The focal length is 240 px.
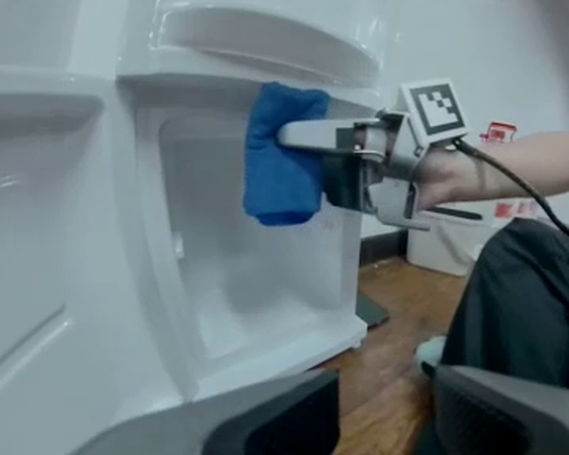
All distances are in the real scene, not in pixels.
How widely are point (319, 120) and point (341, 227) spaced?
0.184 meters

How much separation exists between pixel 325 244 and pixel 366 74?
10.14 inches

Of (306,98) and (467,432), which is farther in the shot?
(306,98)

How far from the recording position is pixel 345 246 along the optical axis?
0.380 meters

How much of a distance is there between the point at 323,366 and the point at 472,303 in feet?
0.857

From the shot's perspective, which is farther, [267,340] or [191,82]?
[267,340]

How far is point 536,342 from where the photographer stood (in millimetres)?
138

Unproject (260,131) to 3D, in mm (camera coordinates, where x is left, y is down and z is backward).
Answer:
(25, -92, -233)

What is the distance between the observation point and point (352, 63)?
23.2 centimetres

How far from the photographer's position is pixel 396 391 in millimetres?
291

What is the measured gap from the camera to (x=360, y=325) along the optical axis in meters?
0.394

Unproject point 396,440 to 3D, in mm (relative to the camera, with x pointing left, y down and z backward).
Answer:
(-125, 286, -219)

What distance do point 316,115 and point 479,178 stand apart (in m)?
0.194

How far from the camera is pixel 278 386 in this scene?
0.088m

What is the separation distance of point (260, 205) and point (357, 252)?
21.5 cm

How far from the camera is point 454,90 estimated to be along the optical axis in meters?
0.186

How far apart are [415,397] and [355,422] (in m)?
0.106

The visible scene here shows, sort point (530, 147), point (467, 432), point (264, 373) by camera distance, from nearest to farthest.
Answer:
1. point (467, 432)
2. point (530, 147)
3. point (264, 373)

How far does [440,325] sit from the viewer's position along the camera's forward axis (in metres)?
0.412

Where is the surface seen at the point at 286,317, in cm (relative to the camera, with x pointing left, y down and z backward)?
(0.3, 15.4, -40.5)

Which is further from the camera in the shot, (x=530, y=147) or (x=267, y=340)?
(x=267, y=340)

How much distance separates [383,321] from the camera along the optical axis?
445mm

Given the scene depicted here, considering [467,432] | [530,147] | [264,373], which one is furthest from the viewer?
[264,373]
